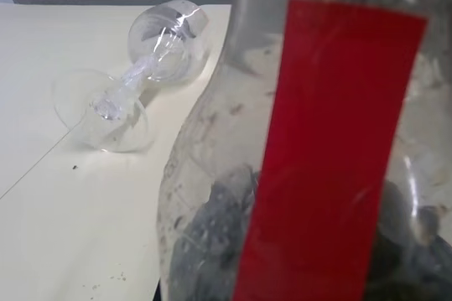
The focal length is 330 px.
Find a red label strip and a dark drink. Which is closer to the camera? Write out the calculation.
Red label strip: pixel (327, 166), depth ≈ 10.3 cm
Dark drink: pixel (419, 275), depth ≈ 7.6 cm
Depths: 7.6 < 10.3
Answer: dark drink
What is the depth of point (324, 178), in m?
0.10
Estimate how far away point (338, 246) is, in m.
0.09
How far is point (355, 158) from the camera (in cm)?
10.4
